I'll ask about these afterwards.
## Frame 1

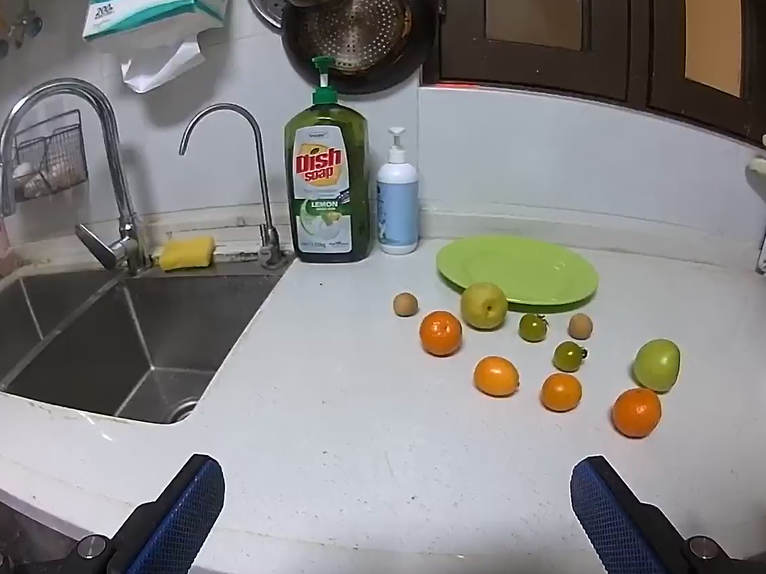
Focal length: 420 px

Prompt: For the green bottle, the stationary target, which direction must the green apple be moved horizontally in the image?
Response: left

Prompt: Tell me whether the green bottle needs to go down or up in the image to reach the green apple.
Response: down

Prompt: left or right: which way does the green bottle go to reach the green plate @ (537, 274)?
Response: right

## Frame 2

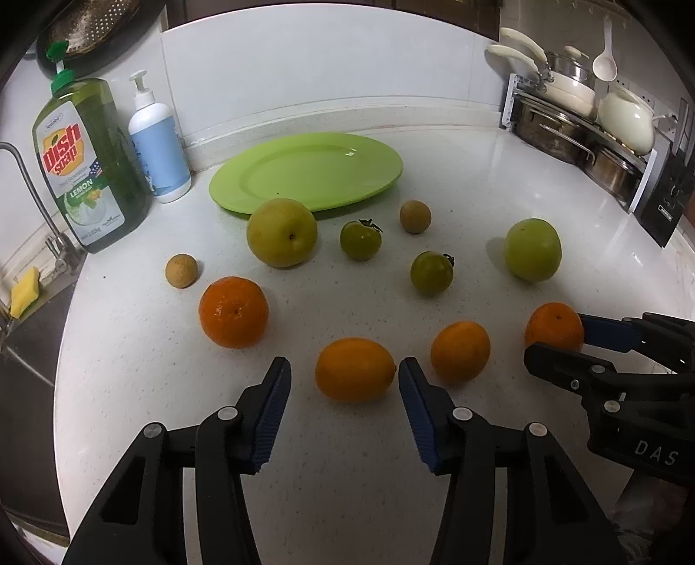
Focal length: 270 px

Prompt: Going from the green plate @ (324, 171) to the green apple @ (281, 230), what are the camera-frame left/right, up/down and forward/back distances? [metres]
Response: left by 0.017, down by 0.103, back by 0.123

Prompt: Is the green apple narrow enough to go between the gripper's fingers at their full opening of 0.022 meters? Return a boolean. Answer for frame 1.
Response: False

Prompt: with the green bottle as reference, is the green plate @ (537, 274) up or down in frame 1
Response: down

